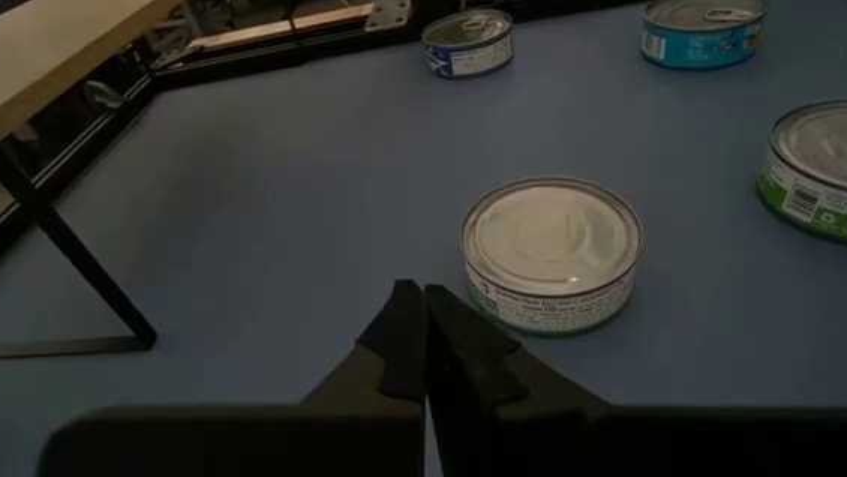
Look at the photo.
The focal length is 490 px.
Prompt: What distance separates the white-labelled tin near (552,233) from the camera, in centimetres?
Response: ~23.7 centimeters.

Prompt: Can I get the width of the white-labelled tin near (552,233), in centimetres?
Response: ~7.8 centimeters.

